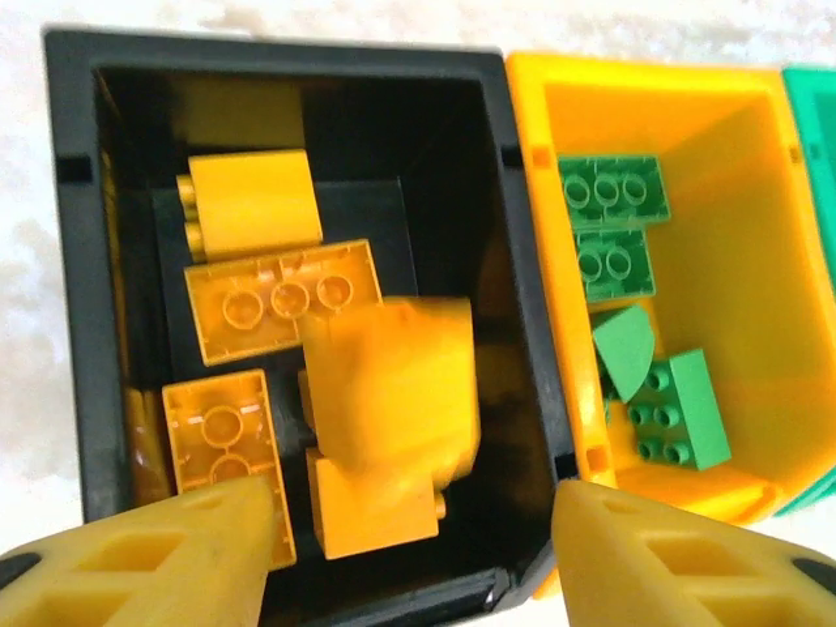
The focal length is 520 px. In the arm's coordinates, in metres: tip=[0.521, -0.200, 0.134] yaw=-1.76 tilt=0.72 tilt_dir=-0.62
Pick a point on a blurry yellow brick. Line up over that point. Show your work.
Blurry yellow brick: pixel (393, 391)
Spot straight below the gripper: (331, 467)
Offset right in the image: about 0.015 m
Offset up in the image: about 0.023 m
Image right, in the arm's axes = (cos(yaw), sin(yaw)) = (cos(-1.76), sin(-1.76)) = (-0.188, -0.982)
Image up, in the arm's axes = (-sin(yaw), cos(yaw)) = (0.982, -0.188)
Move = offset right * image right + offset up * image up = 0.015 * (-0.188, -0.982) + 0.023 * (0.982, -0.188) = (0.020, -0.019) m
Goal = tip + move = (0.521, -0.200) + (0.020, -0.019) = (0.541, -0.219) m
Distance to move = sqrt(0.020^2 + (-0.019)^2) = 0.028 m
Already lined up (within 0.02 m)? 0.028 >= 0.02, so no
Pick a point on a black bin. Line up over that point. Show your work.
Black bin: pixel (80, 263)
Spot straight below the gripper: (331, 467)
Offset right in the image: about -0.065 m
Offset up in the image: about 0.048 m
Image right, in the arm's axes = (cos(yaw), sin(yaw)) = (cos(-1.76), sin(-1.76)) = (-0.188, -0.982)
Image up, in the arm's axes = (-sin(yaw), cos(yaw)) = (0.982, -0.188)
Move = offset right * image right + offset up * image up = -0.065 * (-0.188, -0.982) + 0.048 * (0.982, -0.188) = (0.059, 0.055) m
Goal = tip + move = (0.521, -0.200) + (0.059, 0.055) = (0.580, -0.145) m
Distance to move = sqrt(0.059^2 + 0.055^2) = 0.081 m
Already lined up (within 0.02 m)? 0.081 >= 0.02, so no
